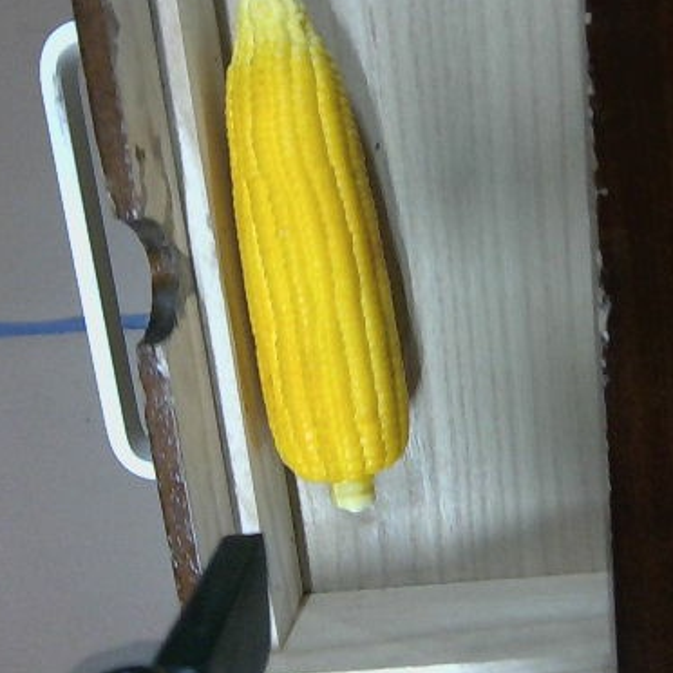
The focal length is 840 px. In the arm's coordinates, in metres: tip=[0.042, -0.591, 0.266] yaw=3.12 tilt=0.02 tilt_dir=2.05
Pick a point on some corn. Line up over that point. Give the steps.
Corn: pixel (321, 303)
Where the gripper would land: (482, 341)
Error right in the image: about -0.056 m
Error up in the image: about 0.024 m
Image right, in the arm's axes = (cos(yaw), sin(yaw)) = (cos(3.12), sin(3.12)) = (-1.000, 0.022)
Image up, in the arm's axes = (-sin(yaw), cos(yaw)) = (-0.022, -1.000)
Move = error right * image right + error up * image up = -0.056 * (-1.000, 0.022) + 0.024 * (-0.022, -1.000) = (0.055, -0.025) m
Goal = tip + move = (0.042, -0.591) + (0.055, -0.025) = (0.097, -0.616) m
Length of the move = sqrt(0.055^2 + (-0.025)^2) = 0.060 m
Lined up already (within 0.02 m)? 0.060 >= 0.02, so no
